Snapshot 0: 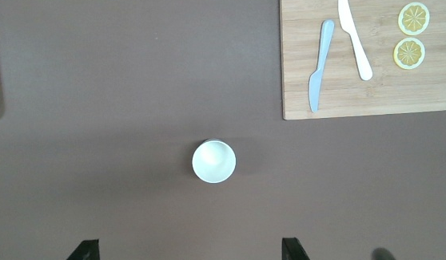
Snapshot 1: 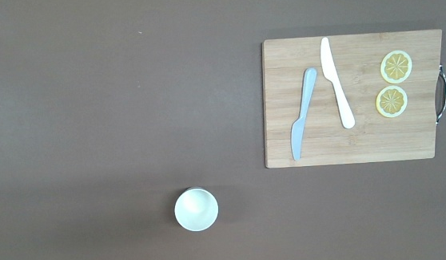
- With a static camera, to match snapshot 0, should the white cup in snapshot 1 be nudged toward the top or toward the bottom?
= toward the top
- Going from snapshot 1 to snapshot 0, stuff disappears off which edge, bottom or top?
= top
